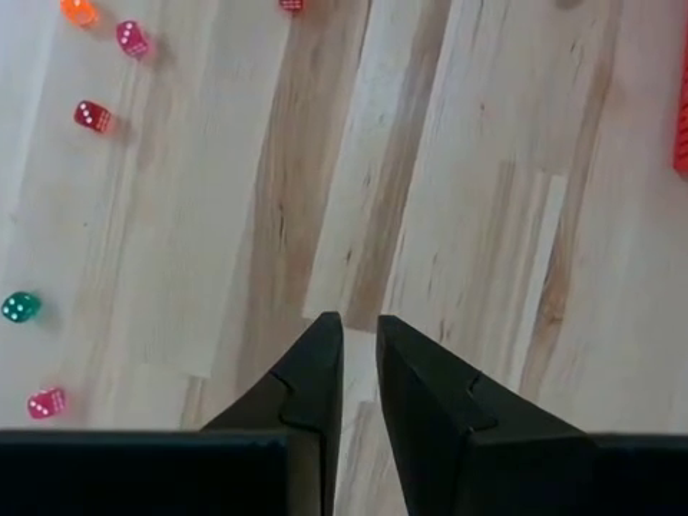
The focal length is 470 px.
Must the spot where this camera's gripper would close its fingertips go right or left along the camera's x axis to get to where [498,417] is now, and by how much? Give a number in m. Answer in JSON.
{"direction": "right", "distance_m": 0.017}

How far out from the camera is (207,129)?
267 mm

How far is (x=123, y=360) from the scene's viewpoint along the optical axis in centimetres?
26.7

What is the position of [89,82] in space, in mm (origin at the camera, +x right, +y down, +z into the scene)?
(-150, -104, 264)

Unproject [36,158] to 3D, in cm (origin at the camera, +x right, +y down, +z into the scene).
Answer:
(-18.2, -5.9, 26.3)

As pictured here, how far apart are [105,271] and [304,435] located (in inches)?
9.83

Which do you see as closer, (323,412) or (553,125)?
(323,412)

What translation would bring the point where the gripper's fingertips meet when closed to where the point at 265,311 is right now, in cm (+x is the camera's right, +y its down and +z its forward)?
(-4.9, 1.2, 16.0)

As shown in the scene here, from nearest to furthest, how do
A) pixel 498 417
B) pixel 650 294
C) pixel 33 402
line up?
pixel 498 417
pixel 33 402
pixel 650 294

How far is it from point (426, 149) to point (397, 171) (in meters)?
0.021

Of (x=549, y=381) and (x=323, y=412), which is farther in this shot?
(x=549, y=381)

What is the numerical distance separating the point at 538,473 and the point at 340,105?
0.826 feet

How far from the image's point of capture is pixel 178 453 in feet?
0.113

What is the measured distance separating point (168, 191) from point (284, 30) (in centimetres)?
11.5

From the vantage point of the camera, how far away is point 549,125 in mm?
274

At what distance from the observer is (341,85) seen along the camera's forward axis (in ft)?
0.884

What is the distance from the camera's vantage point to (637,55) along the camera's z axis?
0.275m

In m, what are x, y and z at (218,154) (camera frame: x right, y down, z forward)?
(-0.073, -0.061, 0.267)

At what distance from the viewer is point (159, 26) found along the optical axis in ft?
0.869

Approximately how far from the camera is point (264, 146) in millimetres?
268

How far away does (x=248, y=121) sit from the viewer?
268 mm

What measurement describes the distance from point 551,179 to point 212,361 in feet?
0.733

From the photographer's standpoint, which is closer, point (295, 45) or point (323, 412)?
point (323, 412)

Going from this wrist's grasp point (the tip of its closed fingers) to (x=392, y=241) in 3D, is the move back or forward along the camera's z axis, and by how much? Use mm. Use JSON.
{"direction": "forward", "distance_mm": 162}

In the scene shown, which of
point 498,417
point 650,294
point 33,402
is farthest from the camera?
point 650,294

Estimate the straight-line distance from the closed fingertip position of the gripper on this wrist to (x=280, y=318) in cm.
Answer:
16.6
